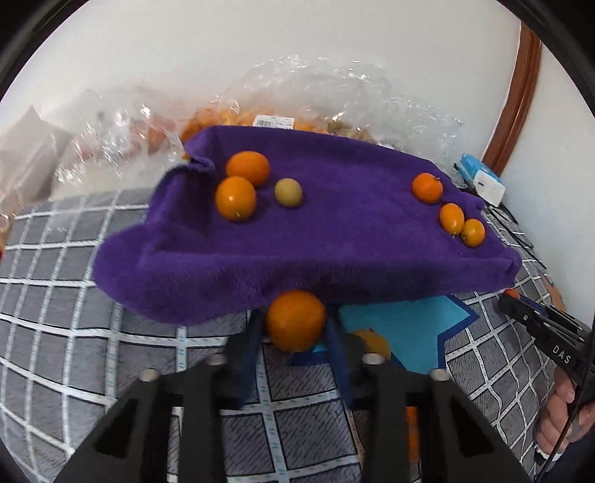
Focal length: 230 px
camera to the purple towel at <316, 237> distance pls
Report lengths in m.
Answer: 0.175 m.
What distance separates the orange fruit at <295, 320> from the purple towel at <316, 237> (m)?
Answer: 0.084 m.
Judging from the image, how far is pixel <301, 128> from pixel <390, 294> (m)?
Answer: 0.253 m.
Pixel <204, 146>: how much farther than pixel <144, 340> (m)?
Answer: 0.083 m.
Distance from pixel <204, 146> to pixel <280, 308> (m)?
Answer: 0.170 m.
